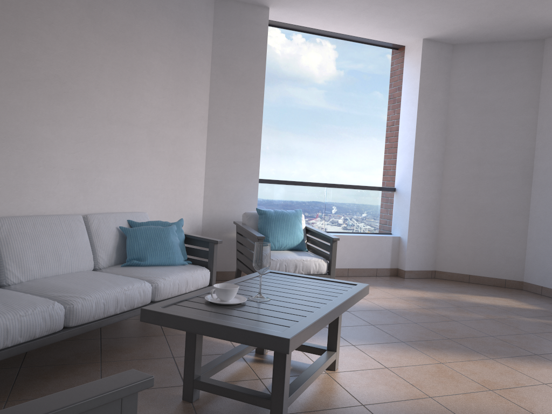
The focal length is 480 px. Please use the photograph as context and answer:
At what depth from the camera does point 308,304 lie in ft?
7.72

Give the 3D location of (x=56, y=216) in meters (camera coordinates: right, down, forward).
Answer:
(-1.40, 0.06, 3.06)

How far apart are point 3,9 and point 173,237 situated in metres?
1.79

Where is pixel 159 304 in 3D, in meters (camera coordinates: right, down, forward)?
(-0.52, 0.44, 2.16)

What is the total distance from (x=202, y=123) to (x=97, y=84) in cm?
141

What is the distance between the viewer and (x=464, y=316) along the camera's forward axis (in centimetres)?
420

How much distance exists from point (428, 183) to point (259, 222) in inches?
95.5

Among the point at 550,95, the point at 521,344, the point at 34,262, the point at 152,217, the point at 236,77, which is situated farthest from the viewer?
the point at 550,95

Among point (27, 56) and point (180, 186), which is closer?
point (27, 56)

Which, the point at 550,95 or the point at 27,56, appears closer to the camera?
the point at 27,56

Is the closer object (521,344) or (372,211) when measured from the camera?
(521,344)

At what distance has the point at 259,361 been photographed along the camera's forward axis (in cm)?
282

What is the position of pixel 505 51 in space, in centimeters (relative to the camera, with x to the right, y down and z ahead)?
(271, -183, 563)

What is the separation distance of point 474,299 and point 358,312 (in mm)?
1559

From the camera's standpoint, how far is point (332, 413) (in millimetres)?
2234

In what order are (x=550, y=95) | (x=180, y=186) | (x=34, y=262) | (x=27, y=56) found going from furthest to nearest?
(x=550, y=95) > (x=180, y=186) > (x=27, y=56) > (x=34, y=262)

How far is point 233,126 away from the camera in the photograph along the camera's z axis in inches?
196

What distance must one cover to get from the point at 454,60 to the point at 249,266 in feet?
12.1

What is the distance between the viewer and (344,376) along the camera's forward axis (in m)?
2.68

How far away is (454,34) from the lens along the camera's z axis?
18.1 ft

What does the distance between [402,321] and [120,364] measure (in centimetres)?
229

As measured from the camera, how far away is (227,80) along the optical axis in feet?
16.2

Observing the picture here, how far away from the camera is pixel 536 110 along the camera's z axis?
18.1 ft
